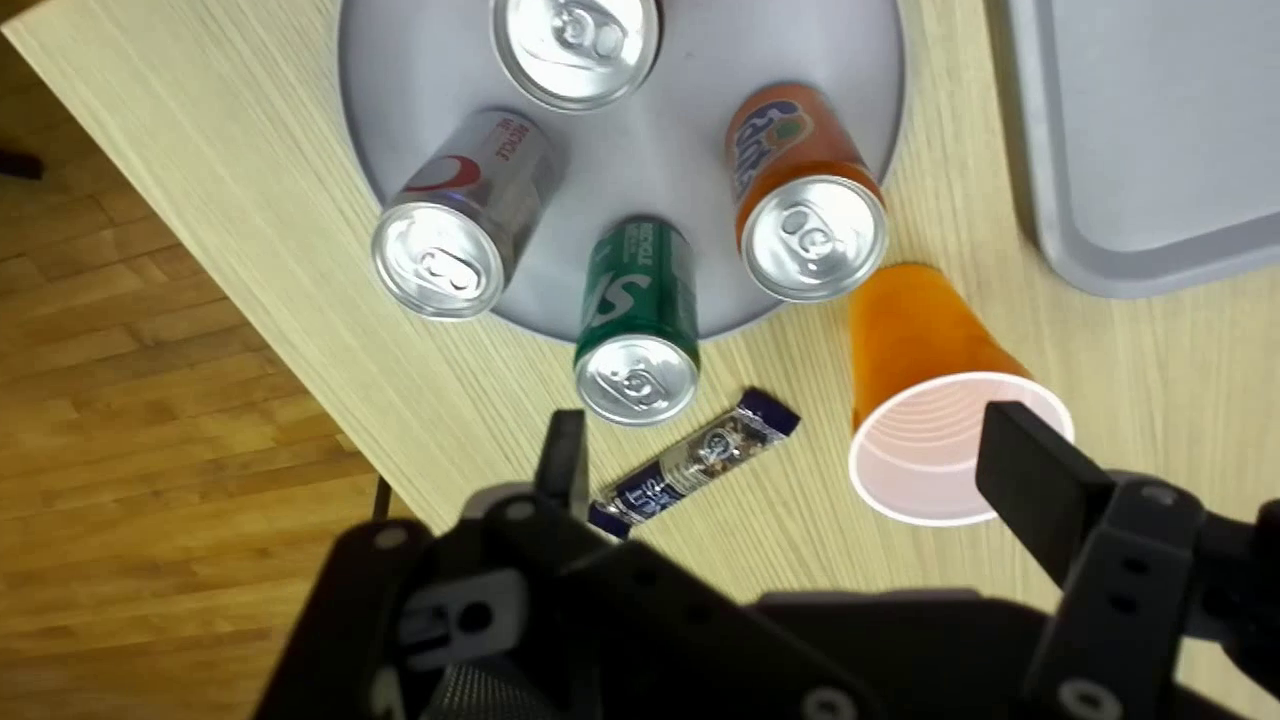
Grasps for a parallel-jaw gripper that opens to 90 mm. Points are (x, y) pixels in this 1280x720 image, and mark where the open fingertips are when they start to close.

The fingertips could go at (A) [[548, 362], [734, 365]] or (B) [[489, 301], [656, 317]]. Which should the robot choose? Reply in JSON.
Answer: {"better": "A", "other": "finger_hits_object"}

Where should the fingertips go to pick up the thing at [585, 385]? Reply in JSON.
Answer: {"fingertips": [[558, 329], [721, 348]]}

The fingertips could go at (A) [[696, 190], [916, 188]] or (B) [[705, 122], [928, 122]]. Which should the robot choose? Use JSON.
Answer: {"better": "A", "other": "slips"}

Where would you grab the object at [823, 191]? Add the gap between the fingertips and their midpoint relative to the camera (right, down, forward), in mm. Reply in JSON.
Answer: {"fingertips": [[715, 231], [901, 178]], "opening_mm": 76, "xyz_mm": [64, -59, 296]}

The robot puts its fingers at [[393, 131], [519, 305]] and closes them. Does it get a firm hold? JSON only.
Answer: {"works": true}

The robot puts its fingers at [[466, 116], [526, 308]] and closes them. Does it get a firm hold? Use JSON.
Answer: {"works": true}

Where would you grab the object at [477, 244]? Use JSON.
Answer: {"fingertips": [[375, 175], [540, 271]]}

